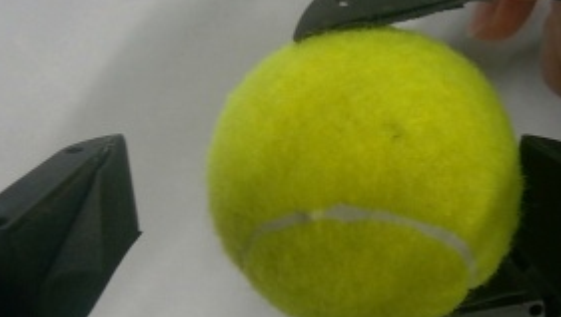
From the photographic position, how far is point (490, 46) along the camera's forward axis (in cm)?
21.0

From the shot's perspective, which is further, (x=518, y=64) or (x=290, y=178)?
(x=518, y=64)

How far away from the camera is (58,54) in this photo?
160 millimetres

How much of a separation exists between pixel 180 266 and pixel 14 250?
111mm

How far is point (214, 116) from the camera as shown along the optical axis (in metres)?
0.173

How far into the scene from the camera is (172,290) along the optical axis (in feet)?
0.549

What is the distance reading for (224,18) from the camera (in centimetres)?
17.5

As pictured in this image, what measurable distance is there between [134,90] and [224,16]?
0.045 meters

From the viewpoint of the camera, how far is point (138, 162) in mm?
165

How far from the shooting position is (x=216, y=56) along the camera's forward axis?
17.4 centimetres

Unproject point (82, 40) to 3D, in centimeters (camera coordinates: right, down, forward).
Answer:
(-7.1, -4.2, 16.2)

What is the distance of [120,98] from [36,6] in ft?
0.135

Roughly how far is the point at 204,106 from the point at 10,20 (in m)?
0.071

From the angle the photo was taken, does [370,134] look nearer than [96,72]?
Yes

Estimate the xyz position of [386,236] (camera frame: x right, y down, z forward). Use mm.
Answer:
(18, 13, 73)

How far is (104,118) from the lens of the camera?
16.3 cm
